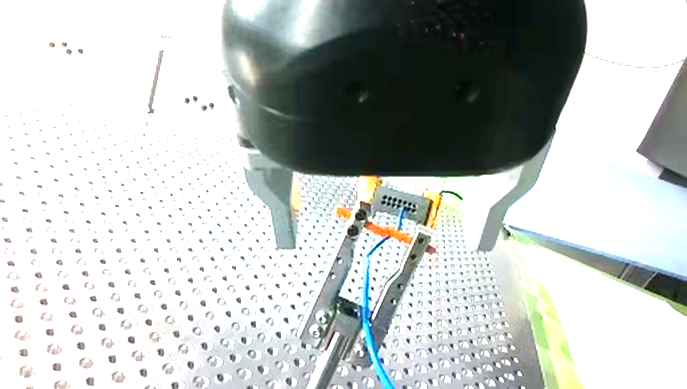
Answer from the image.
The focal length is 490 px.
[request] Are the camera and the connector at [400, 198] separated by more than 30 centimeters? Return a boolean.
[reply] true
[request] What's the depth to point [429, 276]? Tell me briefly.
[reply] Somewhere near 54.2 centimeters.
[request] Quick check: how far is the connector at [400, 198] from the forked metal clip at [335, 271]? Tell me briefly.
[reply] Roughly 19.8 centimeters in a straight line.
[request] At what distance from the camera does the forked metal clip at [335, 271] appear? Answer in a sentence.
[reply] Its depth is about 18.6 centimeters.
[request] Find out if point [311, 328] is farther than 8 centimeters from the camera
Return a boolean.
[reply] true
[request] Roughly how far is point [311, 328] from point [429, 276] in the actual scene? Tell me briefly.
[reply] About 36.3 centimeters apart.
